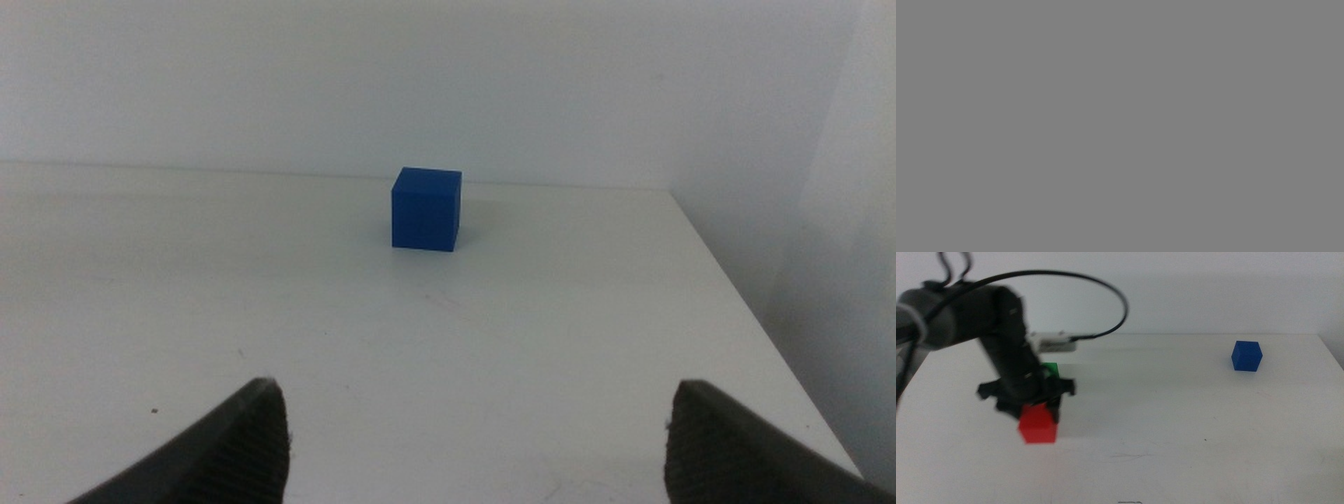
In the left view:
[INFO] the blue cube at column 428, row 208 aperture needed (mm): 53
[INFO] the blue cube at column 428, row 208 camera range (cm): 49
